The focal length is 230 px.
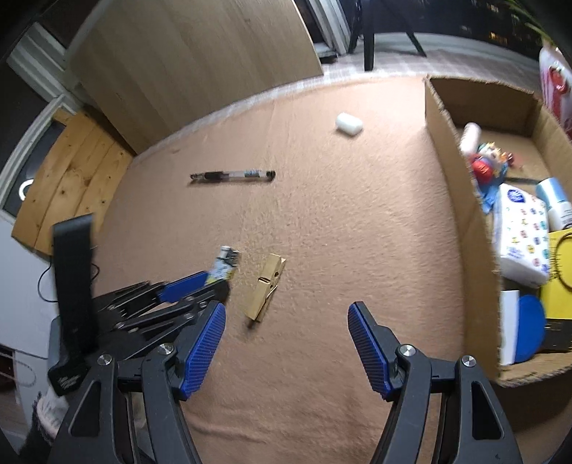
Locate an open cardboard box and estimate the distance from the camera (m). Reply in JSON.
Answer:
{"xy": [452, 168], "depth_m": 0.142}

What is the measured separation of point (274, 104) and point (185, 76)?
218 millimetres

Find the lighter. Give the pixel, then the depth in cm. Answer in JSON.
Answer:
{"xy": [225, 265], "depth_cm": 21.3}

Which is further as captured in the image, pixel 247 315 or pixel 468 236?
pixel 247 315

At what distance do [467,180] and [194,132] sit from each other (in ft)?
1.51

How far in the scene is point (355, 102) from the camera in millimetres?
261

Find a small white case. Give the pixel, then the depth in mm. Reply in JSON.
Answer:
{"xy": [348, 124], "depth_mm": 232}

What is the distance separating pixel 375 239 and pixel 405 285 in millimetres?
46

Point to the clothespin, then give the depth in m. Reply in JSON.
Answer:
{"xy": [266, 287], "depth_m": 0.191}

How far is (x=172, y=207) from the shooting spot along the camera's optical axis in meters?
0.32

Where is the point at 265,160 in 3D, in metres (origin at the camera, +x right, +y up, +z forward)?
(-0.026, 0.090, 0.273)

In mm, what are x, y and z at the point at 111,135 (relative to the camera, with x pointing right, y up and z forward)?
(-532, 309, 489)

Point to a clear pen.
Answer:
(234, 175)

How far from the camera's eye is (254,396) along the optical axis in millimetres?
156

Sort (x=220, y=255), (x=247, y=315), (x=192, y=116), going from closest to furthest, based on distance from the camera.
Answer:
(x=247, y=315), (x=220, y=255), (x=192, y=116)

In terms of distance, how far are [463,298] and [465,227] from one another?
54 millimetres

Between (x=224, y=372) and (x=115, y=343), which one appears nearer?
(x=115, y=343)

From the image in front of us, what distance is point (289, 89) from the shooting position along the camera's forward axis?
0.35m

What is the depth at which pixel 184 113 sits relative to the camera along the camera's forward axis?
1.400 feet

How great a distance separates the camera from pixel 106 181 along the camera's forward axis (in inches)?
18.91

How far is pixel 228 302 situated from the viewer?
207mm

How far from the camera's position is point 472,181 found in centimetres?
10.3
